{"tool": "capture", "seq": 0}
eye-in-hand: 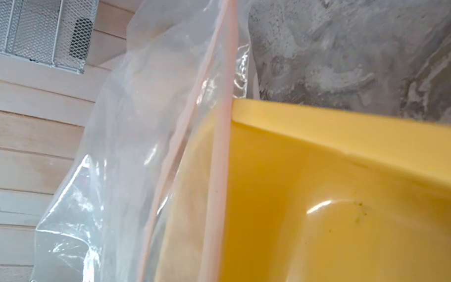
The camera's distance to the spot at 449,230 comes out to 11 centimeters.
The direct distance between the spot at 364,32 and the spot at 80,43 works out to 53 centimeters.
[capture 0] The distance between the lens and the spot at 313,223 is 17 centimeters.
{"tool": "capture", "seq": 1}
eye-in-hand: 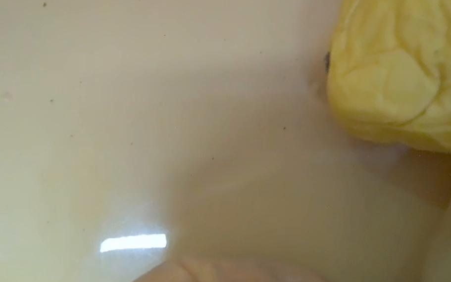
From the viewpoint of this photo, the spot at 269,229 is 13 centimeters away.
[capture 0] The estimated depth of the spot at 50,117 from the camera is 68 centimeters.
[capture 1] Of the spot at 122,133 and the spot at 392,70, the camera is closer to the spot at 392,70.
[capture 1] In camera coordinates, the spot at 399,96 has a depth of 8 centimeters.
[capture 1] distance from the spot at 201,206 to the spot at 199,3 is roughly 7 centimeters
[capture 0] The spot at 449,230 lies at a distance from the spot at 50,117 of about 72 centimeters.
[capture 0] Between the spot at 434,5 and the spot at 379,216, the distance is 8 centimeters.
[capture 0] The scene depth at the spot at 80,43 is 57 centimeters.
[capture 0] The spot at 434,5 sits 13 centimeters from the camera.
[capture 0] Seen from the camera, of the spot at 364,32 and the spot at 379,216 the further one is the spot at 364,32.
